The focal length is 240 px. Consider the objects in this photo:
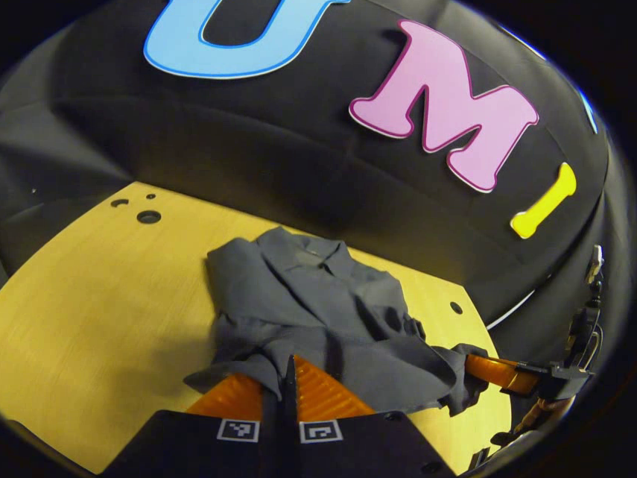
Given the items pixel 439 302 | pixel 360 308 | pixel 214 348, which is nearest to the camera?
pixel 214 348

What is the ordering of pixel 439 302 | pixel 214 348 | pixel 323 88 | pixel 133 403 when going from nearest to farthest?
1. pixel 133 403
2. pixel 214 348
3. pixel 323 88
4. pixel 439 302

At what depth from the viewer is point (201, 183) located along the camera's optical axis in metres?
0.47

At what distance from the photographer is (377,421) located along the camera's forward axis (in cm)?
6.1

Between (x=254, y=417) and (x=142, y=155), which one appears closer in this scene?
(x=254, y=417)

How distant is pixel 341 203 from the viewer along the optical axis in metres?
0.49

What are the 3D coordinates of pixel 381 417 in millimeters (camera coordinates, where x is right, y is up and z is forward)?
(28, -74, 64)

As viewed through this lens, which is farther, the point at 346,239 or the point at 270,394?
the point at 346,239

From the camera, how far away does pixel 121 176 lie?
436 mm

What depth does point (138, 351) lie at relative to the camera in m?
0.20

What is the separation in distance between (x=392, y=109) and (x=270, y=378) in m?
0.42

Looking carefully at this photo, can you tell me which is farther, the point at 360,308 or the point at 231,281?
the point at 360,308

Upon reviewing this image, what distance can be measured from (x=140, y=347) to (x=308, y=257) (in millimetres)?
360

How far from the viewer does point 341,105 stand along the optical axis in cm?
33.1

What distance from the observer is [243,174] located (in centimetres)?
44.9

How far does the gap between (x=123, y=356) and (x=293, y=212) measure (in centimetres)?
45.3

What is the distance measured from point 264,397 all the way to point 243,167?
0.44 m

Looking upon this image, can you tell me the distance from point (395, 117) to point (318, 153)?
157mm

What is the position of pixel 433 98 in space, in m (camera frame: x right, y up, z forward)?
(0.204, 0.265, 0.299)

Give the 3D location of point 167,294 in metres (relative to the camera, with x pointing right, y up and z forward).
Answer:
(-0.227, -0.095, 0.299)

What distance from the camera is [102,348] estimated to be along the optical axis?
0.581 ft

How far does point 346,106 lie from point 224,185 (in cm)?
30.9

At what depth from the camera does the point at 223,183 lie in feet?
1.54
